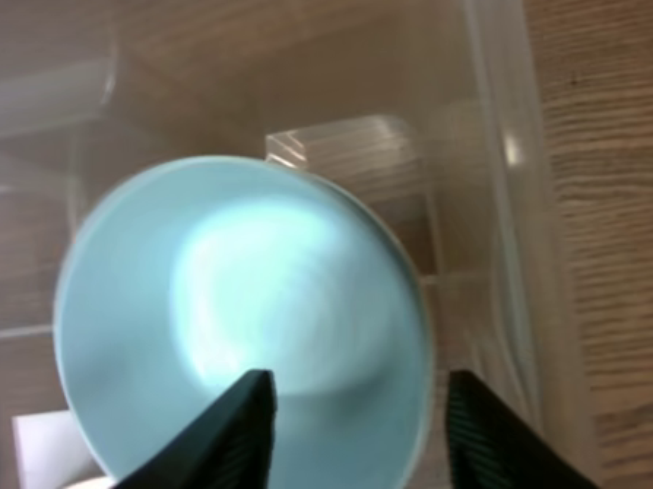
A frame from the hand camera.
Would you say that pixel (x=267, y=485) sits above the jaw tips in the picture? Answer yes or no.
no
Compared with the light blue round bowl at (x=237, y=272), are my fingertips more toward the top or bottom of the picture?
bottom
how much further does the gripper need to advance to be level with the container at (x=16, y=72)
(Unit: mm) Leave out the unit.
185
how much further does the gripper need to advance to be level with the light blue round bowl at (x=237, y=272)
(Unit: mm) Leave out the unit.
84
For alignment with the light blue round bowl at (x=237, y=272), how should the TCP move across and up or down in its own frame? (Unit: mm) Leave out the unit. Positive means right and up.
-44, -20
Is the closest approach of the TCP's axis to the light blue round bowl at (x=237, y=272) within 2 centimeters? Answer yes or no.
no
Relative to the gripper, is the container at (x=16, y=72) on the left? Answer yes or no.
yes
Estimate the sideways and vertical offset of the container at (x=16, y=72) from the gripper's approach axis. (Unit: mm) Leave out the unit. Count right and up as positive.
-178, 41
